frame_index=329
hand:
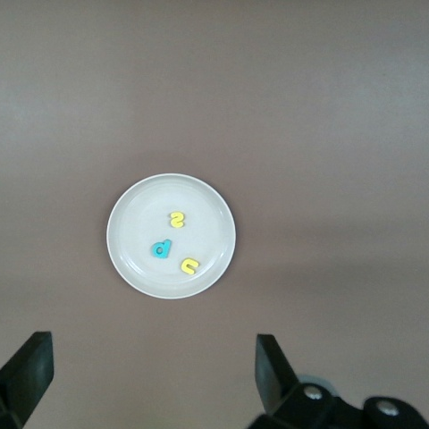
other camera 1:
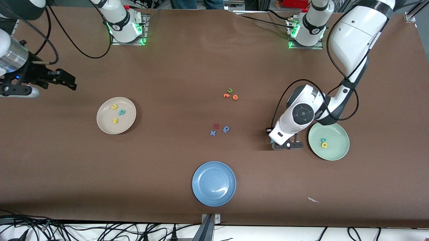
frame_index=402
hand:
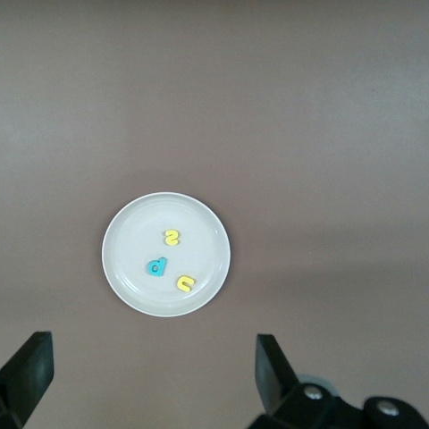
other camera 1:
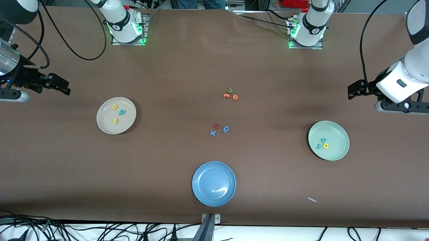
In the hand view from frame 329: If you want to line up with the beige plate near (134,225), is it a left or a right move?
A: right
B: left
B

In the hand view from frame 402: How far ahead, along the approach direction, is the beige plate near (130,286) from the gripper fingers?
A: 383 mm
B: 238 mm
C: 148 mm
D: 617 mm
A

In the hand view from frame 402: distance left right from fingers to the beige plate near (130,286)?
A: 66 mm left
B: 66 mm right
A

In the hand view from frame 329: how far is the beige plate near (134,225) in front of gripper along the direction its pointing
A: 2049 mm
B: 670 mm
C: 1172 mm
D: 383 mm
D

